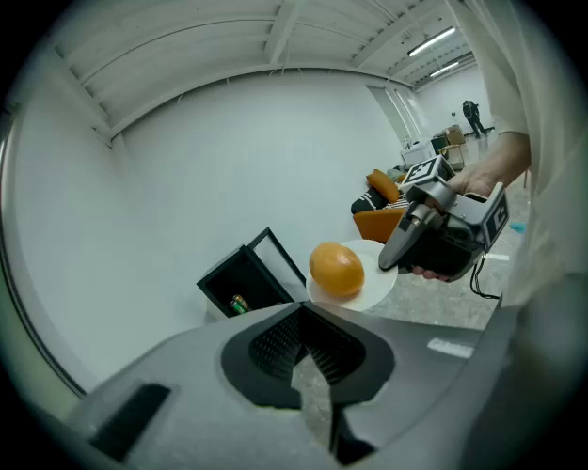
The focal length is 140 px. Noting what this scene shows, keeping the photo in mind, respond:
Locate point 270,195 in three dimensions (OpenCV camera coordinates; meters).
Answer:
(-0.228, -0.389, 1.341)

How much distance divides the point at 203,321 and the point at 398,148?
428.7 cm

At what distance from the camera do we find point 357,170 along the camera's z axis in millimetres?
1807

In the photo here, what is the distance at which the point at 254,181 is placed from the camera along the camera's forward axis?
1.28 m

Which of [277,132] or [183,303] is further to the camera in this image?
[277,132]

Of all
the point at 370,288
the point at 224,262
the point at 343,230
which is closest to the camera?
the point at 370,288

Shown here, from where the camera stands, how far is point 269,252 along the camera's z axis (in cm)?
107.7

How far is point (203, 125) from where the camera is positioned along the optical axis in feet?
3.51

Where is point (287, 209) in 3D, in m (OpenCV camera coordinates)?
(-0.066, -0.260, 1.408)

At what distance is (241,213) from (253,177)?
0.37 metres

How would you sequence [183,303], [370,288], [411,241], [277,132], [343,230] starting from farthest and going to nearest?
[343,230] > [277,132] > [183,303] > [370,288] > [411,241]

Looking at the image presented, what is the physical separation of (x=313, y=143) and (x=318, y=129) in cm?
26.8

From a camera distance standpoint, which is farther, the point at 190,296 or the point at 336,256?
the point at 190,296

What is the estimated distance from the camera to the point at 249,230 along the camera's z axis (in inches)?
49.90

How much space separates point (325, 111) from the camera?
5.332ft

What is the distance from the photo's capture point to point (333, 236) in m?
1.63

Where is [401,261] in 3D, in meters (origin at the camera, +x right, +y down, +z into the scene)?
(0.146, 0.037, 0.165)

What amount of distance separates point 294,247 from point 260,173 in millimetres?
817

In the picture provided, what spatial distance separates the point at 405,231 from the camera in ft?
0.52

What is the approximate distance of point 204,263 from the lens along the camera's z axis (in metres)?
1.11

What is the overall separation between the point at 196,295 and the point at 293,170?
1539mm

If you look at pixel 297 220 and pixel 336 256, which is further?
pixel 297 220

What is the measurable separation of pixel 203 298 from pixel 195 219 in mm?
703
